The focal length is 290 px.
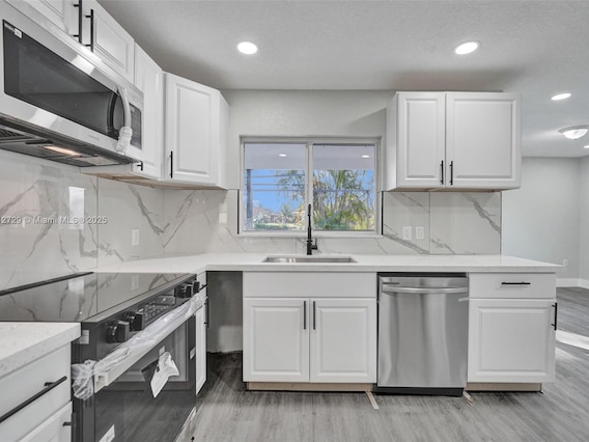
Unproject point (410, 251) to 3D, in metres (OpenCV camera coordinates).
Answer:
(1.05, 0.28, 2.61)

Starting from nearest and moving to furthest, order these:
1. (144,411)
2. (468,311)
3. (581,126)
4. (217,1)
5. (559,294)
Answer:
(144,411), (217,1), (468,311), (581,126), (559,294)

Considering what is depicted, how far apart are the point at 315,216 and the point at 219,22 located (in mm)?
1657

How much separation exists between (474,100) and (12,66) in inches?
104

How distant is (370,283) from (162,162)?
167 centimetres

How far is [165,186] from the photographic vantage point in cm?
251

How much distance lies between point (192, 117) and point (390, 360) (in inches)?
88.1

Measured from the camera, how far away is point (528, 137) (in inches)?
156

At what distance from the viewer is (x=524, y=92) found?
8.52 feet

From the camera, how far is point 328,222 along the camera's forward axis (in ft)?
9.11

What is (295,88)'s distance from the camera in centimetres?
262

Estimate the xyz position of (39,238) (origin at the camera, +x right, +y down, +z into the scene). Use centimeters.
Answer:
(-124, 8, 149)

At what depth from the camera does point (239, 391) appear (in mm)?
2103

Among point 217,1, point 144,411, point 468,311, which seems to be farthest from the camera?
point 468,311

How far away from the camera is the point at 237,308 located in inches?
105

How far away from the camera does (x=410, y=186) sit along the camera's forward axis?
7.49 feet

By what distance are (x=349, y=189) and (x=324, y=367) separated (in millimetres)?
1554

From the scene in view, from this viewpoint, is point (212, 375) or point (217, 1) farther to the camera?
point (212, 375)

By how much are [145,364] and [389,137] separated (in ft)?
7.57

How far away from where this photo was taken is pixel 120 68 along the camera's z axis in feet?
5.26

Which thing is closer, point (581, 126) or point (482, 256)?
point (482, 256)

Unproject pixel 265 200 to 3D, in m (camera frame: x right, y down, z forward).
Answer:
(-0.27, -0.19, 2.81)

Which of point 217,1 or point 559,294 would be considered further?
point 559,294
